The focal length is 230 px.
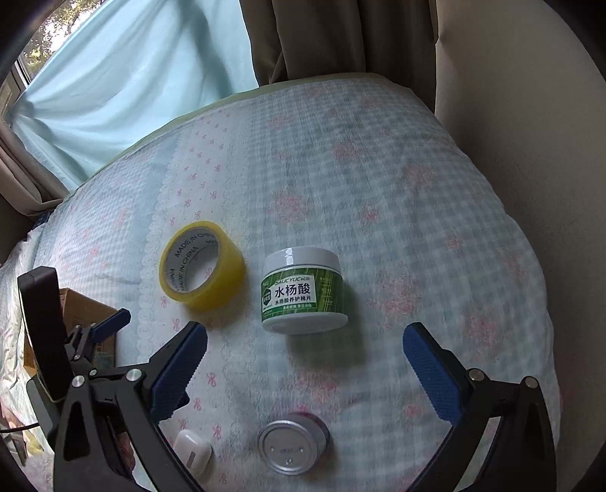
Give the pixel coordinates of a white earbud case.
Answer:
[192, 454]

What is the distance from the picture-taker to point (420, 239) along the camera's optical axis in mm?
207

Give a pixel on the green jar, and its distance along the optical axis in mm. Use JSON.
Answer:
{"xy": [304, 290], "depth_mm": 150}

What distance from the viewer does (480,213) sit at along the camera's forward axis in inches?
8.00

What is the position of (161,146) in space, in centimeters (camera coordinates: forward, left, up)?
(41.7, 32.4, 25.4)

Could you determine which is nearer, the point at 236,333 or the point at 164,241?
the point at 236,333

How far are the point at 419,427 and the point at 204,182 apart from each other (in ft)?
1.276

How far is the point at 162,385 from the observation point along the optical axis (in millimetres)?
62

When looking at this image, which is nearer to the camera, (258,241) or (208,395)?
(208,395)

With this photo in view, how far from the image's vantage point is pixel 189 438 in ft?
0.528

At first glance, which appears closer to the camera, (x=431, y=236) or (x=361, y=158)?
(x=431, y=236)

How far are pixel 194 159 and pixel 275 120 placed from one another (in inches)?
6.15

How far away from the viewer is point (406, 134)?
0.896 feet

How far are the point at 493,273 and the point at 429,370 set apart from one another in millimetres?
169

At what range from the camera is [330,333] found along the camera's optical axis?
7.48 inches

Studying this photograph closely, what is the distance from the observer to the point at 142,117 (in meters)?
0.604

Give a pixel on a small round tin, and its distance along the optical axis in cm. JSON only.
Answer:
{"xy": [291, 445], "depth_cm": 12.8}

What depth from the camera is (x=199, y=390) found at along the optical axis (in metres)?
0.190

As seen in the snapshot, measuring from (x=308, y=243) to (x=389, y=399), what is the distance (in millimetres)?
164

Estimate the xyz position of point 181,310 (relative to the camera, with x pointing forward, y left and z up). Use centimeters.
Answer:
(23.0, 13.5, -6.0)
